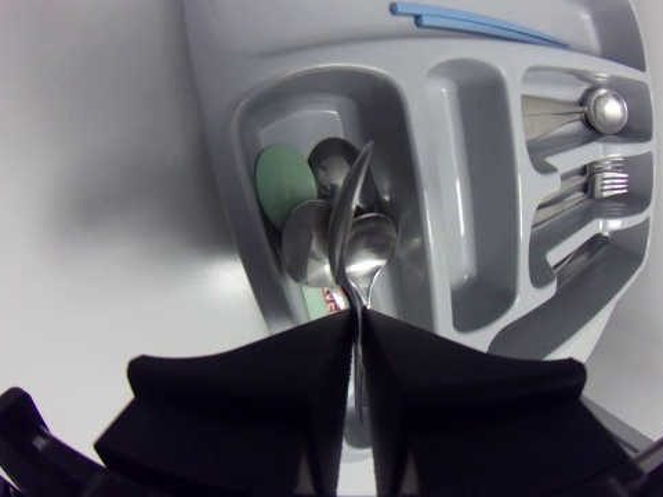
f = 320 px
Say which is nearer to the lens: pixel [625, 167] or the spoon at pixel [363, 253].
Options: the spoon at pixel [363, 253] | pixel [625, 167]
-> the spoon at pixel [363, 253]
